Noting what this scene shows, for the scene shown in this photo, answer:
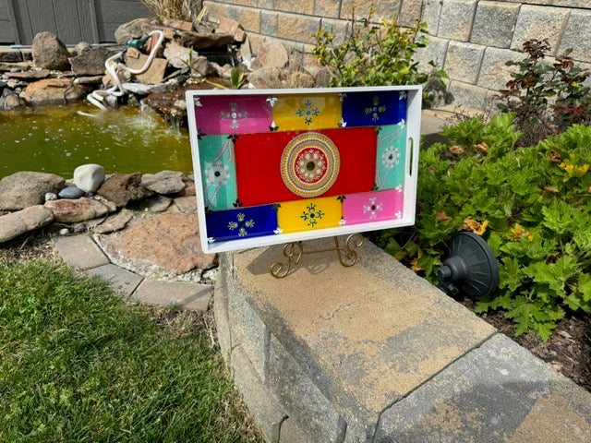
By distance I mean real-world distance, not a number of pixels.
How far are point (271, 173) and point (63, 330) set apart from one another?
4.37ft

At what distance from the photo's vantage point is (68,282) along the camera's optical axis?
93.9 inches

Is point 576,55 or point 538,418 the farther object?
point 576,55

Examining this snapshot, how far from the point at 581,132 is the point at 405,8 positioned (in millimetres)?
3799

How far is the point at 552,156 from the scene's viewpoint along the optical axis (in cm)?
192

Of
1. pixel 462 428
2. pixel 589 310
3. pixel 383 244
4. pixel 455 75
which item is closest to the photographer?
pixel 462 428

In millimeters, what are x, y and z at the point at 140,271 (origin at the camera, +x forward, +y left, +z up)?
(2656, 957, -311)

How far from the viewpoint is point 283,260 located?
5.90 feet

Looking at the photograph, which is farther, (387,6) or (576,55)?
(387,6)

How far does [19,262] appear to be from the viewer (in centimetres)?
259

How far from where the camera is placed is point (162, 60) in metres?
7.48

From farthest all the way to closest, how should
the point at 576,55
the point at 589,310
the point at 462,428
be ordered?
the point at 576,55 → the point at 589,310 → the point at 462,428

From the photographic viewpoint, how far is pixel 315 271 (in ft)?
5.73

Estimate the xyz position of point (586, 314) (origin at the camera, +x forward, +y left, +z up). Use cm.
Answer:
(174, -118, -38)

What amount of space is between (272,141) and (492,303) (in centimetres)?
114

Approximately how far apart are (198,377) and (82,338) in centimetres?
59

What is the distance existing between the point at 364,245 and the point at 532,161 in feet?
2.90

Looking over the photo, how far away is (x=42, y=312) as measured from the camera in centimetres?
215

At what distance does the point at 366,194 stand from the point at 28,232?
2306 mm

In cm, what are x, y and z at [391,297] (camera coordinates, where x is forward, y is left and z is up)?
(161, -36, -28)

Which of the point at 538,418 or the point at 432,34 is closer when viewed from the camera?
the point at 538,418

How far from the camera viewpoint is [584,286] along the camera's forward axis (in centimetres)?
151

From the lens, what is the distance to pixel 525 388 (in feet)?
4.09
